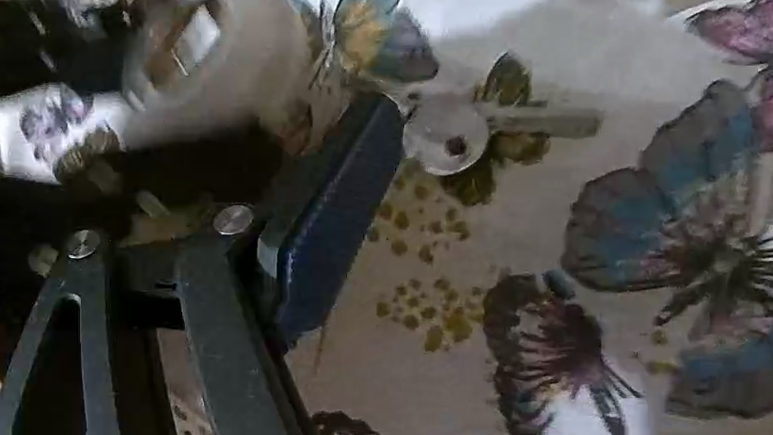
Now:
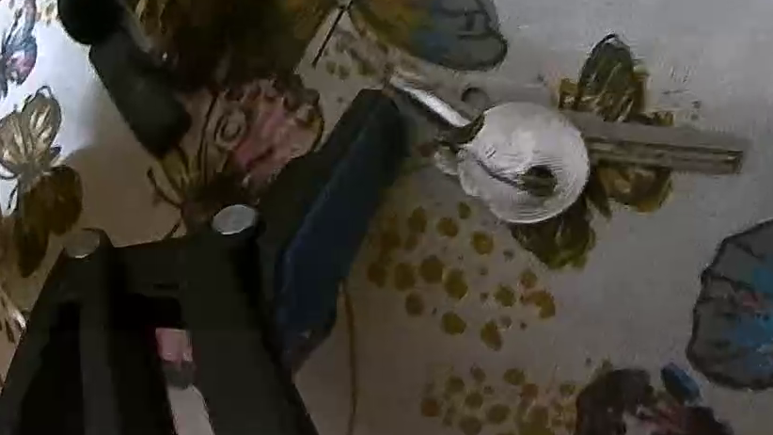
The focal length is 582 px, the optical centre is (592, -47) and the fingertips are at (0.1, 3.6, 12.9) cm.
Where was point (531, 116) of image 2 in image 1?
[452, 107]
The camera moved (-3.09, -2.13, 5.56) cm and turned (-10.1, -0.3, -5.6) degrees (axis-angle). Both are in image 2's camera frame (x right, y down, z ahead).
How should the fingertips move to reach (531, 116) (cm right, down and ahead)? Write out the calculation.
In image 1: (452, 107)
Lens distortion: small
Corrected for the turn = (452, 107) rotated by (10.1, 0.3, 5.6) degrees = (450, -13)
Disparity in y = -13 − 116 = -129 px
Pixels from centre = -13 − (-47) = 34 px
Depth = (focal length × move down − pixels from centre × move ahead) ÷ disparity = (582 × (-2.13) − 34 × 5.56) ÷ (-129) = (-1239.66 − 189.04) ÷ (-129) = -1428.7 ÷ (-129) = 11.1 cm
Right of the camera = (x − centre x) × depth ÷ focal length = (531 − 592) × 11.1 ÷ 582 = -1.2 cm
Down from the camera = (y − centre y) × depth ÷ focal length = (116 − (-47)) × 11.1 ÷ 582 = 3.1 cm
Offset = (right, down, depth) − fingertips = (-1.2, 3.1, 11.1) − (0.1, 3.6, 12.9) = (-1.3, -0.5, -1.8) cm
Between the fingers? yes
